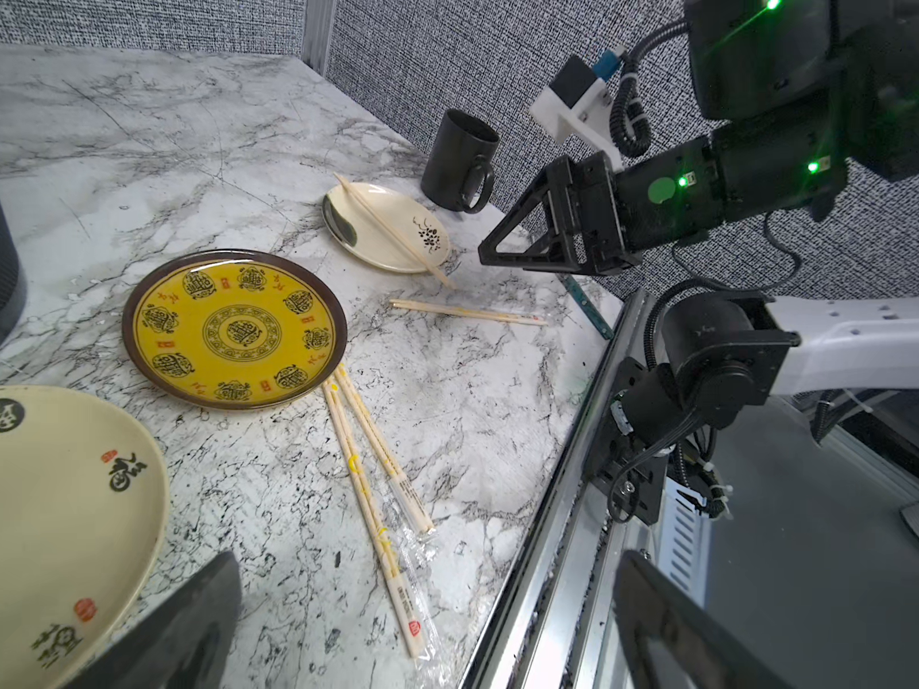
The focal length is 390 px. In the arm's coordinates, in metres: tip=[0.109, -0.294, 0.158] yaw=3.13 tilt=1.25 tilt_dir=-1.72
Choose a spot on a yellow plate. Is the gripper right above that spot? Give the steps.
Yellow plate: pixel (233, 321)
Going straight down, the gripper lands at: (314, 654)
Error right in the image ≈ -0.096 m
Error up in the image ≈ 0.188 m
Image right, in the arm's axes = (cos(yaw), sin(yaw)) = (cos(3.13), sin(3.13)) = (-1.000, 0.012)
Image up, in the arm's axes = (-sin(yaw), cos(yaw)) = (-0.012, -1.000)
Move = error right · image right + error up · image up = -0.096 · (-1.000, 0.012) + 0.188 · (-0.012, -1.000) = (0.094, -0.189) m
New position = tip + move = (0.109, -0.294) + (0.094, -0.189) = (0.203, -0.483) m
Length of the move = √(0.094² + (-0.189)²) = 0.211 m
Lined up (within 0.02 m)? 0.211 ≥ 0.02, so no
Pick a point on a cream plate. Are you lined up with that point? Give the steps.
Cream plate: pixel (11, 484)
Going straight down, the gripper lands at: (314, 654)
Error right in the image ≈ -0.160 m
Error up in the image ≈ 0.057 m
Image right, in the arm's axes = (cos(yaw), sin(yaw)) = (cos(3.13), sin(3.13)) = (-1.000, 0.012)
Image up, in the arm's axes = (-sin(yaw), cos(yaw)) = (-0.012, -1.000)
Move = error right · image right + error up · image up = -0.160 · (-1.000, 0.012) + 0.057 · (-0.012, -1.000) = (0.159, -0.059) m
New position = tip + move = (0.109, -0.294) + (0.159, -0.059) = (0.268, -0.353) m
Length of the move = √(0.159² + (-0.059)²) = 0.170 m
Lined up (within 0.02 m)? 0.170 ≥ 0.02, so no
